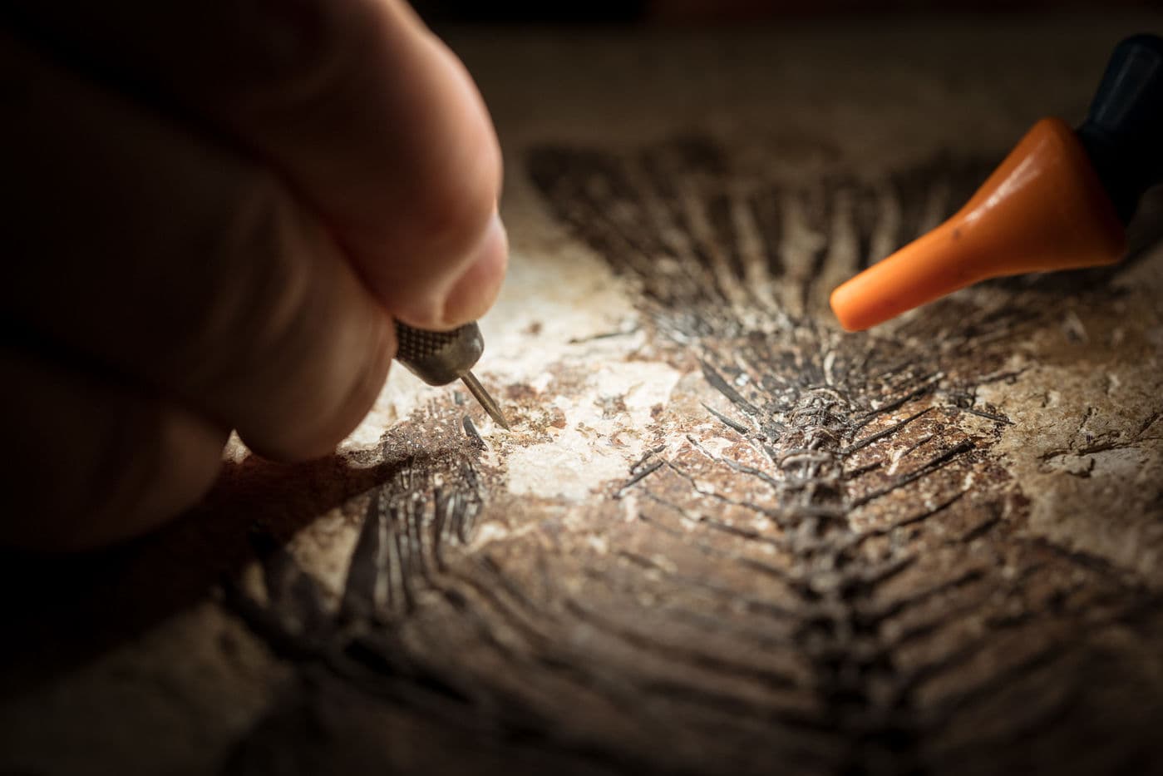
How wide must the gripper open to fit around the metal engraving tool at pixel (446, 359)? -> roughly 0.010 m
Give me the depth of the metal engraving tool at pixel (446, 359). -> roughly 0.144 m
